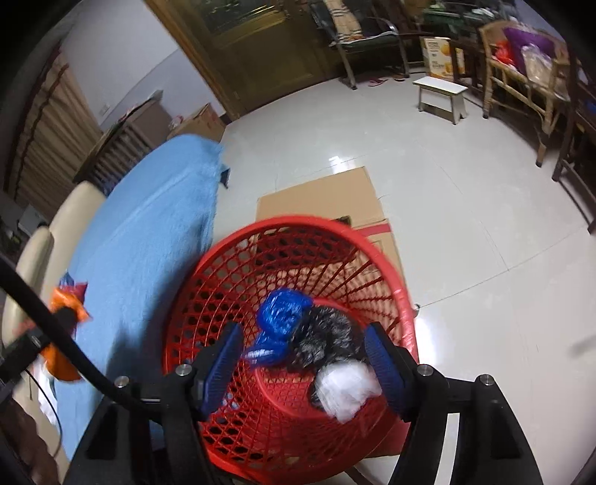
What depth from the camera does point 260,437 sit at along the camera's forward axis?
0.588 feet

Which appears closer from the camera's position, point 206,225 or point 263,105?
point 206,225

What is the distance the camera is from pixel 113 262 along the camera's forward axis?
266 mm

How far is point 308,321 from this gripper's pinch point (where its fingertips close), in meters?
0.12

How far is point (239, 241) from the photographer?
236mm

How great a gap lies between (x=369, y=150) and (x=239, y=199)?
0.79 m

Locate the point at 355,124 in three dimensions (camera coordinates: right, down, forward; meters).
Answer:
(0.347, -0.877, 1.243)

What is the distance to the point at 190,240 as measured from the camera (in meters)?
0.22

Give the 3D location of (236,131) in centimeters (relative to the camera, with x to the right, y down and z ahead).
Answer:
(-64.6, -130.9, 195.3)

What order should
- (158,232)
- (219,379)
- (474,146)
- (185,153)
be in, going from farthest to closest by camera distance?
(474,146), (185,153), (158,232), (219,379)

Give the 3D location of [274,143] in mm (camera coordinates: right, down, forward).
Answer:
(-190, -855, 1485)

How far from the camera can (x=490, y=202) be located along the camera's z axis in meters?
0.67

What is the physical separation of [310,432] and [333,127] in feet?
5.14

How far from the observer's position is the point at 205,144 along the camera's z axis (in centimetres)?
34.7

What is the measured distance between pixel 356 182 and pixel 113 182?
2.60 meters

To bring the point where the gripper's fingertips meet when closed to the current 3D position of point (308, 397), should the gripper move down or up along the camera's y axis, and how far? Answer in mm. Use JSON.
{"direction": "down", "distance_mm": 118}

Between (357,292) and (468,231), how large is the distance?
719mm

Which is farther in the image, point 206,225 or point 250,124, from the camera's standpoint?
point 250,124

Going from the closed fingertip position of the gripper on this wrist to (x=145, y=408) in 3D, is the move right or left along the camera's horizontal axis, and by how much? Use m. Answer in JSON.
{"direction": "left", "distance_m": 0.054}

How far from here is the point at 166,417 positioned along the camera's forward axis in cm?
4.6

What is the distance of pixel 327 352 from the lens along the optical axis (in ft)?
0.71

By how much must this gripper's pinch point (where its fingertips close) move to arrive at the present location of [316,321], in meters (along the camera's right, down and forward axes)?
(0.015, 0.027, 0.112)

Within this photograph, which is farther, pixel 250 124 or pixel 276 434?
pixel 250 124

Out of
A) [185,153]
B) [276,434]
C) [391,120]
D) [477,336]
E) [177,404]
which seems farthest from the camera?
[391,120]

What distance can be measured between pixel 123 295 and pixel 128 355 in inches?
3.07

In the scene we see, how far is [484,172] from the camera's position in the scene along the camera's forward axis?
2.413 ft

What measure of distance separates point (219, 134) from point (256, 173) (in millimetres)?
1115
